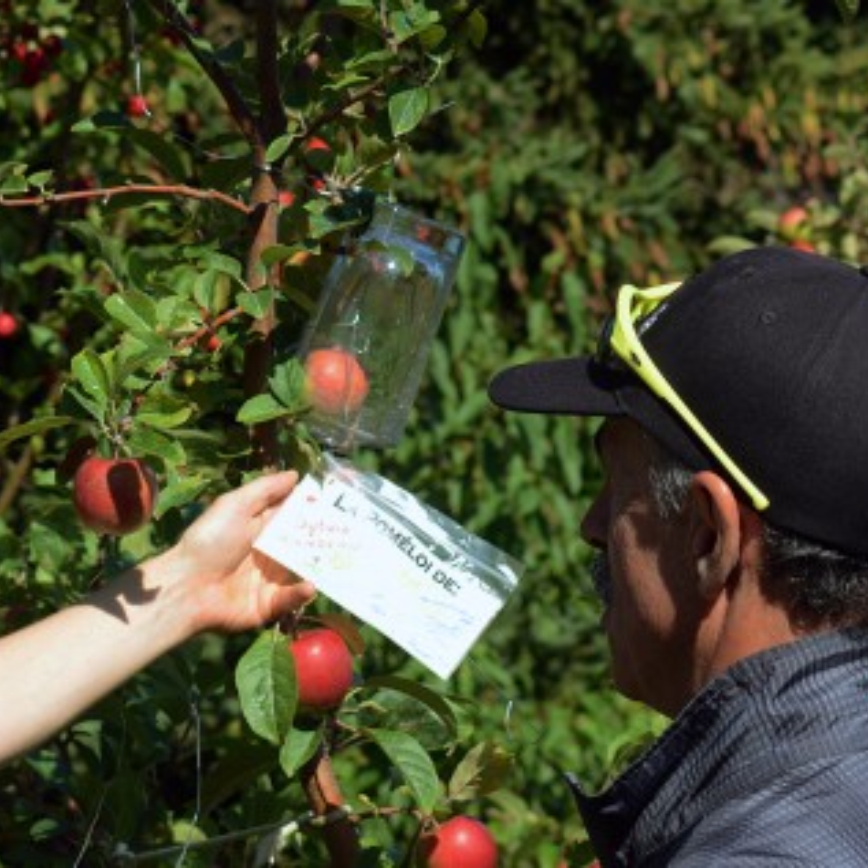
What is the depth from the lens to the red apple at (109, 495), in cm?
214.8
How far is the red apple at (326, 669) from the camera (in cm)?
225.6
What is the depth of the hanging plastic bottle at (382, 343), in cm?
231.4
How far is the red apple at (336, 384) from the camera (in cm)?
220.9
